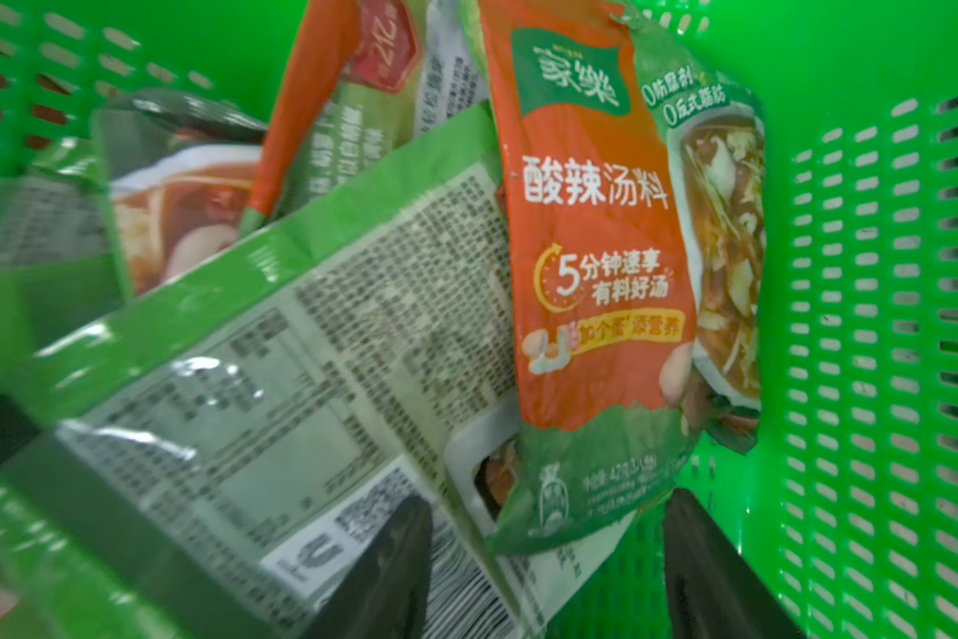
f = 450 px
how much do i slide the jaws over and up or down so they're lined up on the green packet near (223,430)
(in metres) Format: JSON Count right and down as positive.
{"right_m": -0.057, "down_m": -0.027}
